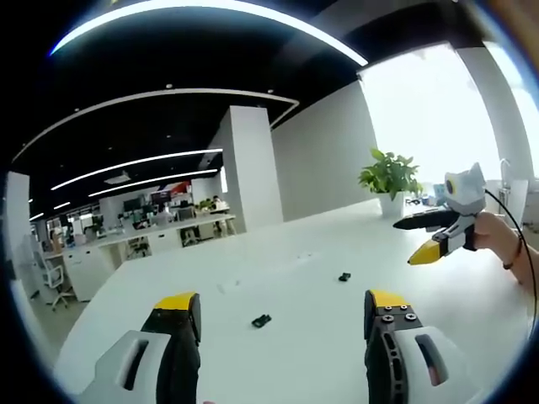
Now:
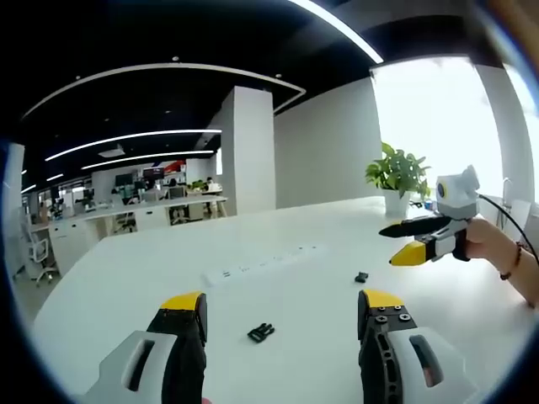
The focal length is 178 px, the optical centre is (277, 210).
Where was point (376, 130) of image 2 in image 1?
[370, 133]
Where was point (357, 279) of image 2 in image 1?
[341, 279]
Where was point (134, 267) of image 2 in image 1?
[159, 284]
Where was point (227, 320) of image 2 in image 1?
[238, 314]
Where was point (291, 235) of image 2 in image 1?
[292, 246]
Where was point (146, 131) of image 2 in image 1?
[149, 156]
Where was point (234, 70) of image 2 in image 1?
[227, 90]
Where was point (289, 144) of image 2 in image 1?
[289, 156]
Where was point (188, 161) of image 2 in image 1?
[193, 181]
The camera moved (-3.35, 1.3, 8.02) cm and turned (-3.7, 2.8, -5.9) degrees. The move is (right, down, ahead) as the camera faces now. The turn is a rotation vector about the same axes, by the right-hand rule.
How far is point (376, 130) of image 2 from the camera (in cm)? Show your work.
Match in image 1: (370, 133)
Lens distortion: too large to triangulate
Depth ≈ 188.9 cm
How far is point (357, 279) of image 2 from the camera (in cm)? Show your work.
Match in image 1: (341, 279)
Lens distortion: too large to triangulate
Depth ≈ 26.2 cm
